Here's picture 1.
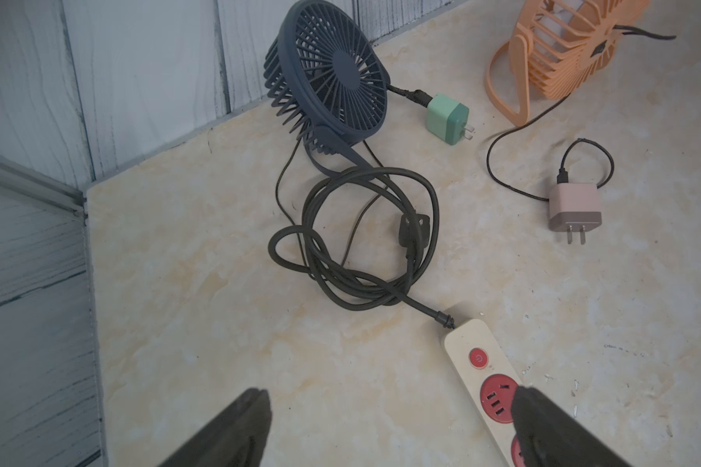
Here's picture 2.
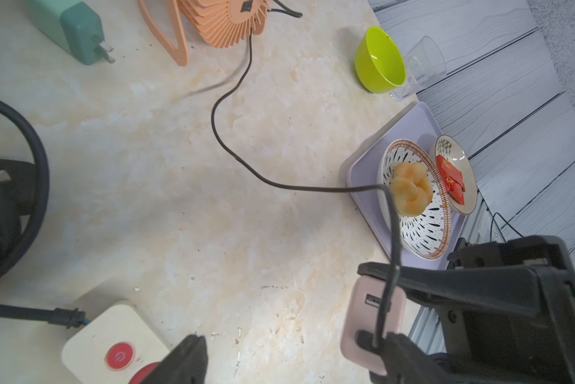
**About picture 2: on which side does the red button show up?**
left

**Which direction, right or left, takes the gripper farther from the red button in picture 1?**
left

